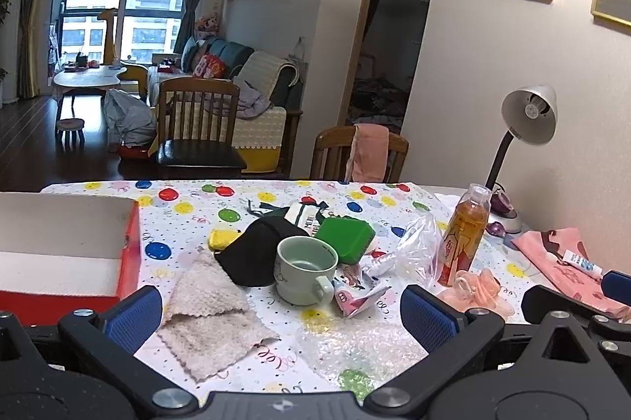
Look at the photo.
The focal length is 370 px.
**Imagine wiping the image blank with a sideways stroke beginning at the left border. Does the beige towel located at (212, 327) vanish ahead of the centre point?**
yes

**Would cropping away the right half of this picture keep the beige towel located at (212, 327) in view?**
yes

**Which side should I shove the polka-dot cloth located at (179, 212) from, right or left, so it slides out of the frame across the closer side edge?**
right

